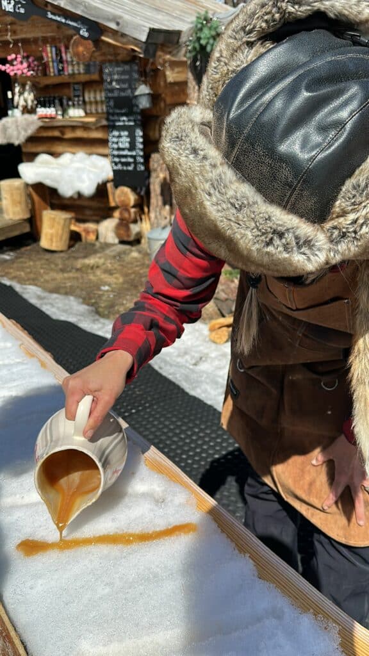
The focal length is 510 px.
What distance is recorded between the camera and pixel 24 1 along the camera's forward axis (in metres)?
5.38

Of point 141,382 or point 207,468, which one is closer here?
point 207,468

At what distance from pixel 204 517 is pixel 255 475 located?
1.95 ft

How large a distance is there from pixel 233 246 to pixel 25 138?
6293 millimetres

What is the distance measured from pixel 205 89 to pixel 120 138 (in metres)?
5.12

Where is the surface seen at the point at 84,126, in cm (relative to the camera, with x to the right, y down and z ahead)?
(-121, -243, 621)

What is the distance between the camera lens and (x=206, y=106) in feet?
3.59

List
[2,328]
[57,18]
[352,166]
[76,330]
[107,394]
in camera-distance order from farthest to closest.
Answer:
[57,18], [76,330], [2,328], [107,394], [352,166]

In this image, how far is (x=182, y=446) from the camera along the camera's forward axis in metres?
2.53

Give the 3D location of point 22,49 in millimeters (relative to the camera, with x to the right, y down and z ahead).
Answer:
(-1954, -3350, 6191)

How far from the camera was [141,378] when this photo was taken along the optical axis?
3279mm

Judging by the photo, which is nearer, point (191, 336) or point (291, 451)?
point (291, 451)

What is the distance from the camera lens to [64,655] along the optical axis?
2.93 ft

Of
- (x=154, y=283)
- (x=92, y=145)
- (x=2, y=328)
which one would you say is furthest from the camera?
(x=92, y=145)

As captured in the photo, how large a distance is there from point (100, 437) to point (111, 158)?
5.48 m

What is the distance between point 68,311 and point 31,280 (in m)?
1.04

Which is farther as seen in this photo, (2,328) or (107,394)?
(2,328)

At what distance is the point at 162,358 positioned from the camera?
3908 millimetres

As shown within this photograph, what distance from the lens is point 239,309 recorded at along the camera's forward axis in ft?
5.07

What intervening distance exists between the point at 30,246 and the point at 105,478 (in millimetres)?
6132

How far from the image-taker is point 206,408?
2881 millimetres

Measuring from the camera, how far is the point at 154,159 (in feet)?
19.6

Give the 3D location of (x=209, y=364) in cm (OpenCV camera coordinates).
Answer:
(19, 27, 383)
